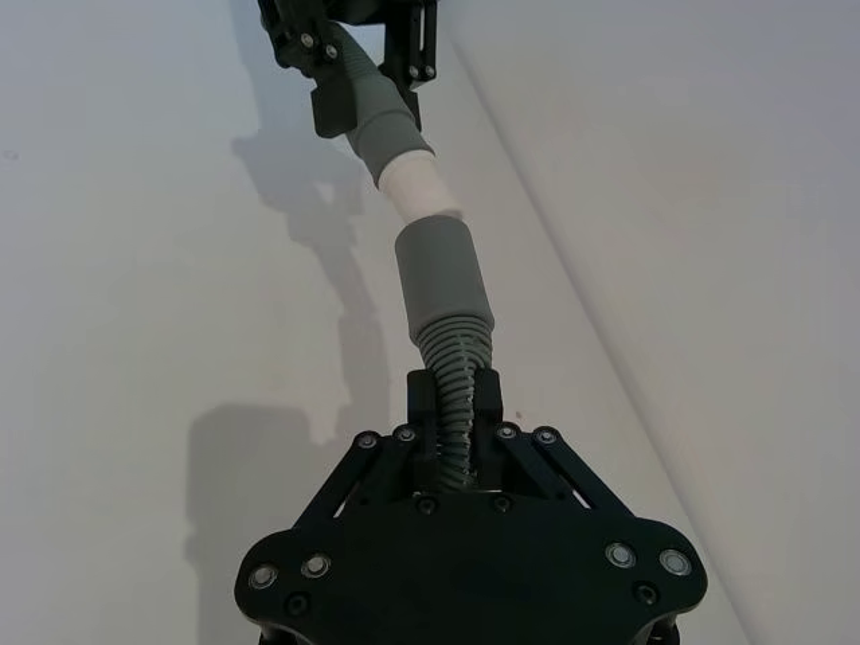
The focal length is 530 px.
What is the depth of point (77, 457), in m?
0.215
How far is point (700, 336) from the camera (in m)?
0.473
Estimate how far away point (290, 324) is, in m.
0.299
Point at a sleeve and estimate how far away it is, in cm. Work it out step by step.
Pixel: (413, 182)
Edges: (398, 156), (427, 215)
Apparent size = √((427 − 398)² + (215 − 156)²) = 66 px
Physical size ≈ 2.4 cm
Distance from the camera = focal length × physical size / apparent size = 530 × 2.4 / 66 = 19.3 cm
